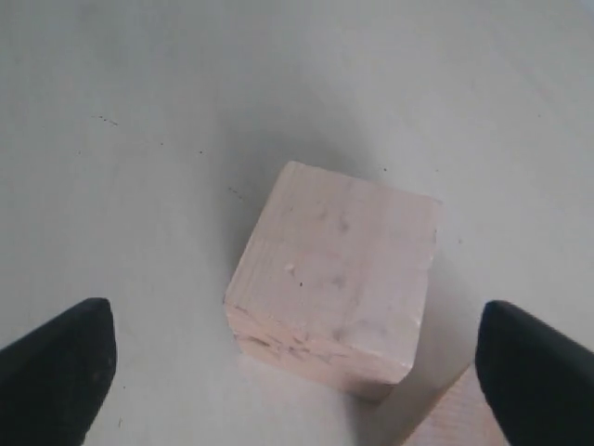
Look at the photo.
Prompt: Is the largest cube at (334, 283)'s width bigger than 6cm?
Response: Yes.

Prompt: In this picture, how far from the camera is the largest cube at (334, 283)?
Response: I'd estimate 179mm.

